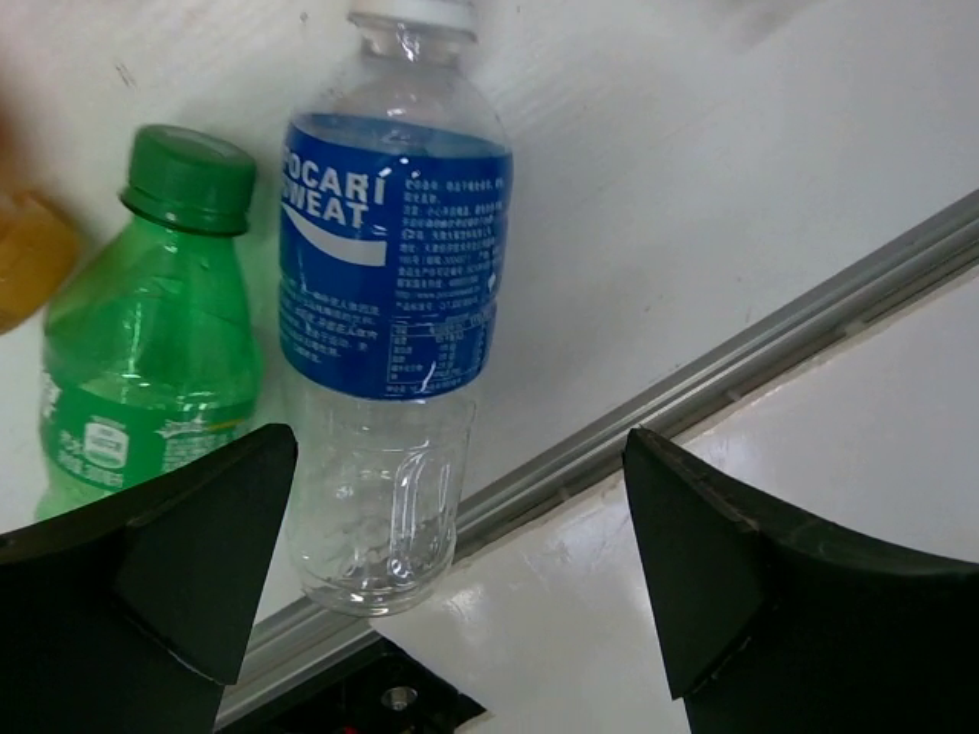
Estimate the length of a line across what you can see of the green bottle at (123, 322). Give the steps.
Actual size ≈ 5.4 cm
Endpoints: (45, 320), (251, 326)
Size in the image = √((251 - 45)² + (326 - 320)²) = 206 px
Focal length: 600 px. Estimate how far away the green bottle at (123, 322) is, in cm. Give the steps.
Depth = focal length × actual size / size in the image = 600 × 5.4 / 206 = 15.7 cm
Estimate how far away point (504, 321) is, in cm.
23.0
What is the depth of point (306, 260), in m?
0.151
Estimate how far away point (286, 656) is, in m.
0.319
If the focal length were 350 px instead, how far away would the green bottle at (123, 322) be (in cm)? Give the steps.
Depth = focal length × actual size / size in the image = 350 × 5.4 / 206 = 9.2 cm
